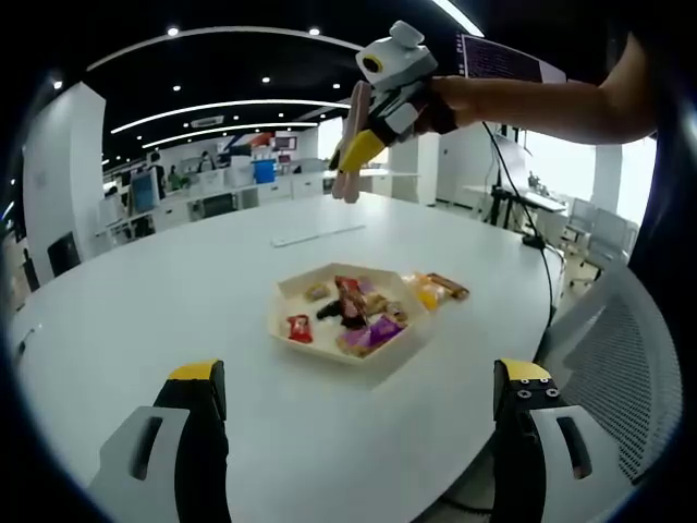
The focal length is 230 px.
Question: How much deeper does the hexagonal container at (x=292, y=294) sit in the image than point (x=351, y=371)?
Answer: 11.4 centimetres

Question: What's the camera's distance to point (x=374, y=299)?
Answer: 33.6 centimetres

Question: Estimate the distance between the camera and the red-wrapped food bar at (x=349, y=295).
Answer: 32.2 centimetres

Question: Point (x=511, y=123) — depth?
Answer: 20.2 centimetres

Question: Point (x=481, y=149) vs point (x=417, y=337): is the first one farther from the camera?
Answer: yes

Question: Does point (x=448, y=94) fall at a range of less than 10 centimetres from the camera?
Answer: no

